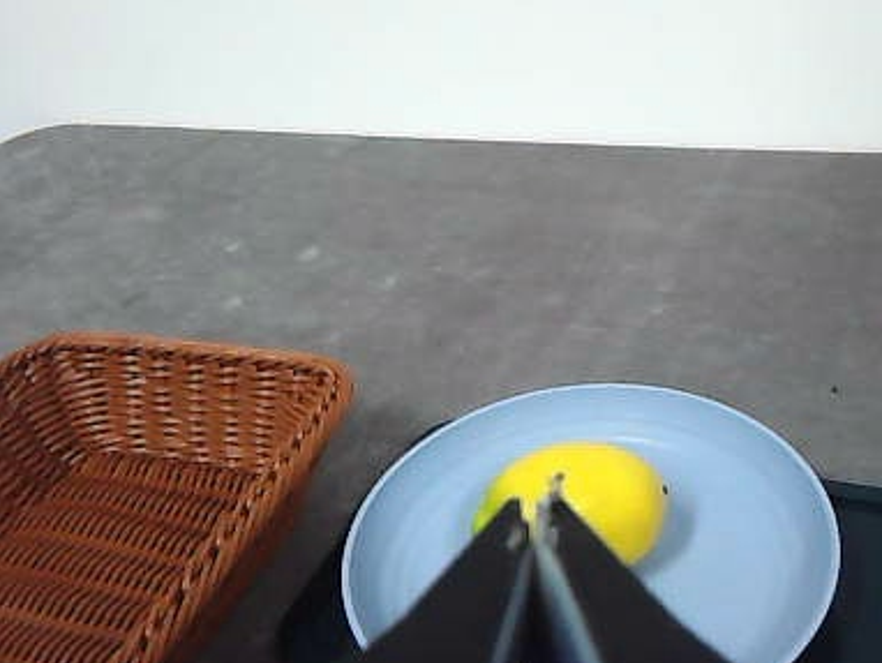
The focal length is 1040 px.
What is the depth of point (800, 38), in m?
0.717
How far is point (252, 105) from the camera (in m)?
0.909
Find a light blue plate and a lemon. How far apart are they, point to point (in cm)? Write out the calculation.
Light blue plate: at (742, 564), depth ≈ 41.9 cm
Lemon: at (610, 483), depth ≈ 39.9 cm
Gap in the image plane ≈ 6.5 cm
Depth gap = 41.9 − 39.9 = 2.0 cm
Distance = √(gap in the image plane² + depth gap²) = √(6.5² + 2.0²) = 6.8 cm
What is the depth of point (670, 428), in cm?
47.8
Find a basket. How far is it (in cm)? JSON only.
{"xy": [77, 518], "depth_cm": 49.3}
